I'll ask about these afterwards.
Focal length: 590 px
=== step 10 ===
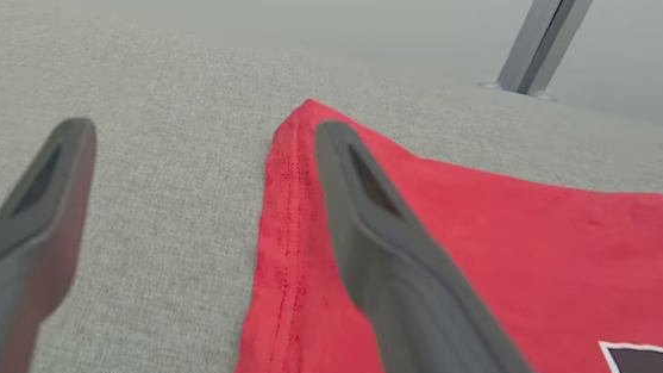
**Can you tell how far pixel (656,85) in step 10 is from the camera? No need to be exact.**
I'd estimate 31 inches.

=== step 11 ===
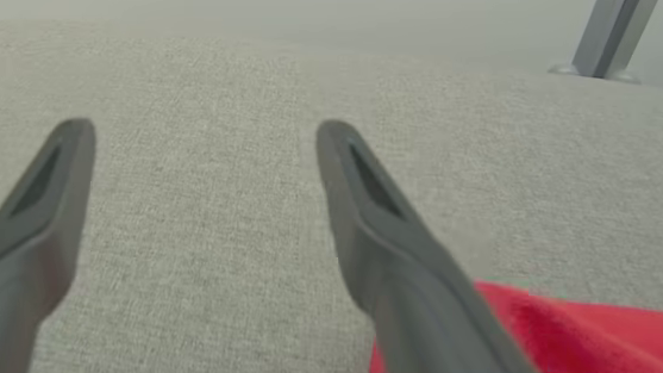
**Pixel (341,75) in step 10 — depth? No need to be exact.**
It's about 16 inches away.

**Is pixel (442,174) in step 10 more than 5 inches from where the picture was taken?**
Yes

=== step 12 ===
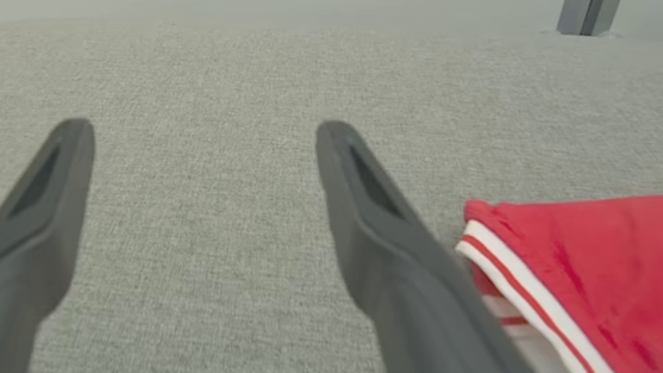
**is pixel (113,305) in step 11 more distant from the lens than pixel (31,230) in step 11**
Yes

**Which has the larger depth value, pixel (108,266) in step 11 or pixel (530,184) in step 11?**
Pixel (530,184) in step 11, I'd say.

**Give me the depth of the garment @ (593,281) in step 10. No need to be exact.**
I'd say 11 inches.

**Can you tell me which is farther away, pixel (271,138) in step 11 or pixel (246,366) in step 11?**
Pixel (271,138) in step 11 is farther.

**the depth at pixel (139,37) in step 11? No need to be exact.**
16 inches, roughly.

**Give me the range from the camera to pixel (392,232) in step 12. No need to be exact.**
Its depth is about 3 inches.

